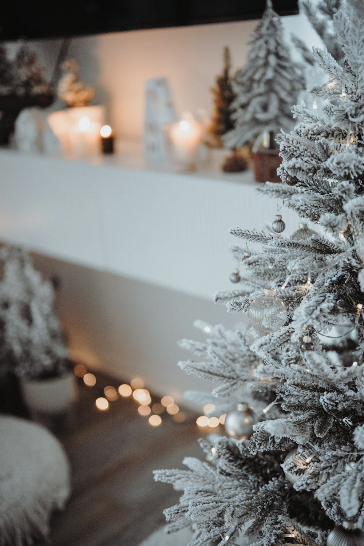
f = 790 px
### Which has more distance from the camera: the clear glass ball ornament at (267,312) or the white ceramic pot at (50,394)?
the white ceramic pot

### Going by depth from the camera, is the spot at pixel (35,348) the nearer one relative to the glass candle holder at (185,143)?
no

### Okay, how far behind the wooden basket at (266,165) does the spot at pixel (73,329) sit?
approx. 1.28 meters

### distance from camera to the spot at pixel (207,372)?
approx. 1.58 meters

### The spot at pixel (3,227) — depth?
approx. 2.64 meters

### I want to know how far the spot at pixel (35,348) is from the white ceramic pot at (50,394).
approx. 0.17 meters

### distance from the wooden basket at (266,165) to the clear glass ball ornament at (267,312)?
approx. 0.57 meters

